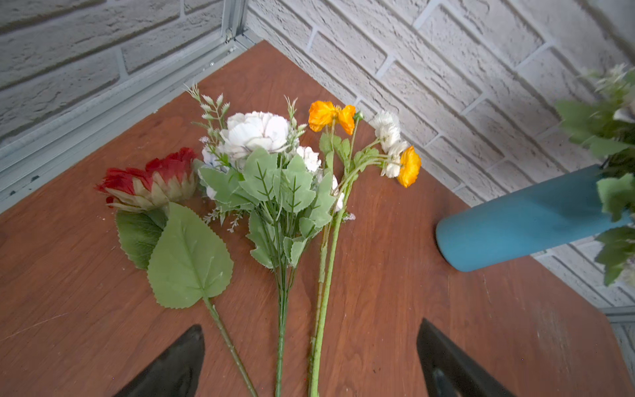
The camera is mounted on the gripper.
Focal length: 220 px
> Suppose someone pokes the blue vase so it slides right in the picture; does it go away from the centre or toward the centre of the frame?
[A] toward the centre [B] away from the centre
B
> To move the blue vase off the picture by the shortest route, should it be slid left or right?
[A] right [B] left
A
